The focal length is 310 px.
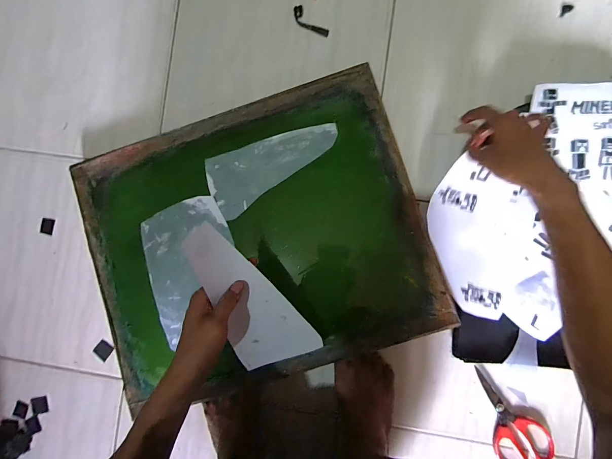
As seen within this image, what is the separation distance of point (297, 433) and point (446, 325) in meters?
0.339

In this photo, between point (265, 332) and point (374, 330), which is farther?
point (374, 330)

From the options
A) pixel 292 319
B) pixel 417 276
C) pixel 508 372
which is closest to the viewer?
pixel 292 319

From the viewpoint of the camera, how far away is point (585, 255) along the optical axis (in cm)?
32.1

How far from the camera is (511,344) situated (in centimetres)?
49.6

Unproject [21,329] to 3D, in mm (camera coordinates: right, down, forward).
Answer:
(-542, 190, 591)

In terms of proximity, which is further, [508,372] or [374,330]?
[508,372]

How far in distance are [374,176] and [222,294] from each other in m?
0.302

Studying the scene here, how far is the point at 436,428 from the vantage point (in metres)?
0.540

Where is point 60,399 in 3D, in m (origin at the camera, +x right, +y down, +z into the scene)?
(-0.470, 0.326, 0.594)

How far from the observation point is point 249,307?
1.407ft

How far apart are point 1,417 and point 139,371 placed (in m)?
0.327

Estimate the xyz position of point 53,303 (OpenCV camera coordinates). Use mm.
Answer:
(-478, 141, 586)

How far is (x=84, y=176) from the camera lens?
54.9cm

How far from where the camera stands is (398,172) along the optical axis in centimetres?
50.7

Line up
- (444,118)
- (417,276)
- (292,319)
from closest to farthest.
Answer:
(292,319) → (417,276) → (444,118)

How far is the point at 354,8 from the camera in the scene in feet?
1.841

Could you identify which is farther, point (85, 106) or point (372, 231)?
point (85, 106)

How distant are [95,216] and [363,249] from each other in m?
0.467

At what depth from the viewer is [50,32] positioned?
599mm

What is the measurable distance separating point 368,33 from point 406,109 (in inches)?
6.07

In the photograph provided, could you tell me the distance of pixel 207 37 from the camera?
57.5 centimetres

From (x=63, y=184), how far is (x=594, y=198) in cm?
92.0
